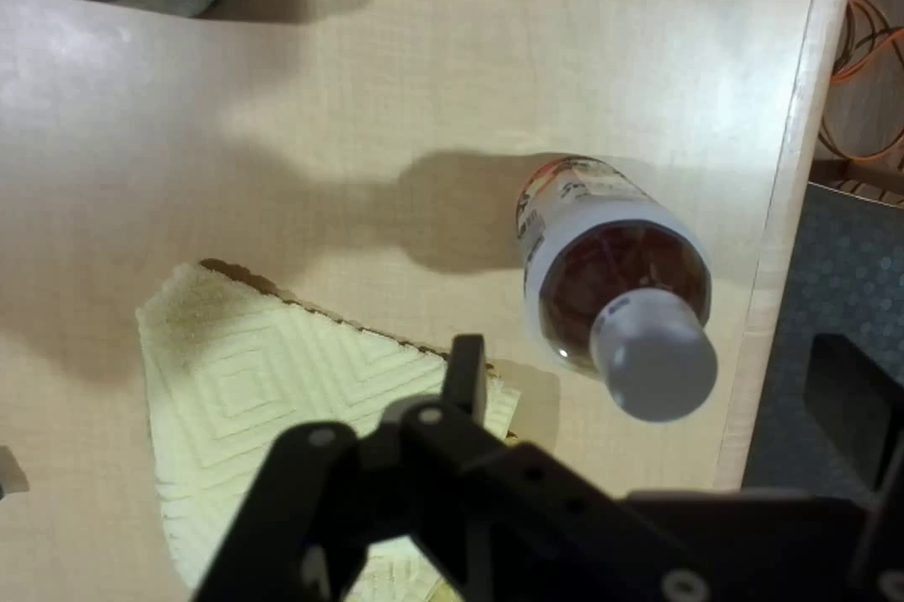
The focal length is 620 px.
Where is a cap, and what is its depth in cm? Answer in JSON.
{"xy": [650, 347], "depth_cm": 16.3}
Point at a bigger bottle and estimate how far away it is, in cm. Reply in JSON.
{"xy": [616, 259], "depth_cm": 19.5}
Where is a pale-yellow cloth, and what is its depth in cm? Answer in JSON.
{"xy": [260, 368], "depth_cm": 33.9}
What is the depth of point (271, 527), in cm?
8.7
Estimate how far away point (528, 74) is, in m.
0.331
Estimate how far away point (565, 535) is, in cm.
8.0
